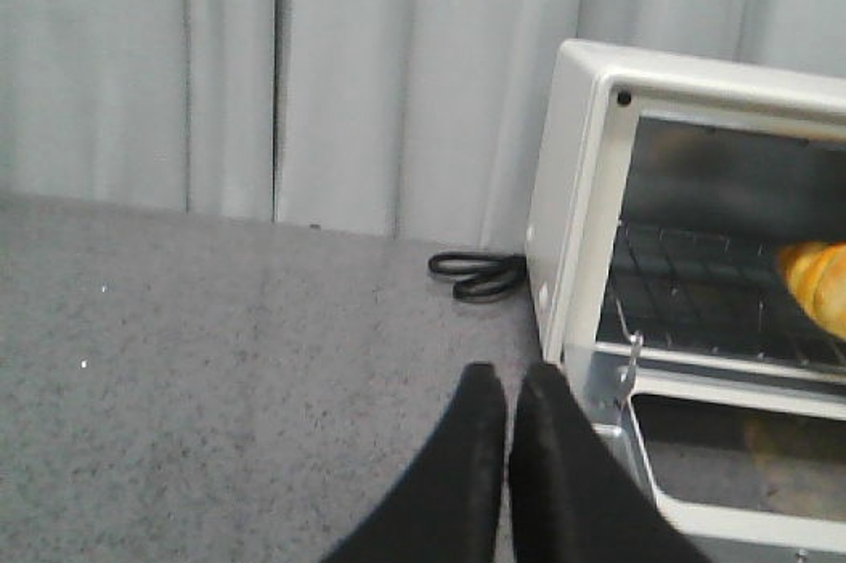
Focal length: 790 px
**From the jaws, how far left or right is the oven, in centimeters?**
17.7 to the right

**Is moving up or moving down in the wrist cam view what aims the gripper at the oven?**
down

